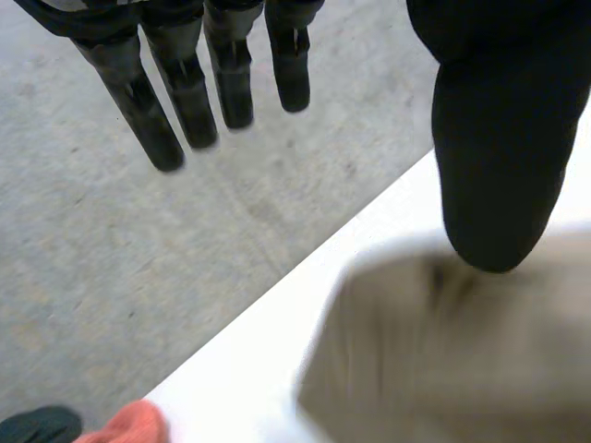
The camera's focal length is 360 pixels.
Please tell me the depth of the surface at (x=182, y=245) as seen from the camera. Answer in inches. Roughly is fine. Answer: 20
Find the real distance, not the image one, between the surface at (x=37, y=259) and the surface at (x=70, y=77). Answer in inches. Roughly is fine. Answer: 9
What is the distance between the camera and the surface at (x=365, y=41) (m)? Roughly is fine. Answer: 0.67
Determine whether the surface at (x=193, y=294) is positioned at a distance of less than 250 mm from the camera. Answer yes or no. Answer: No.
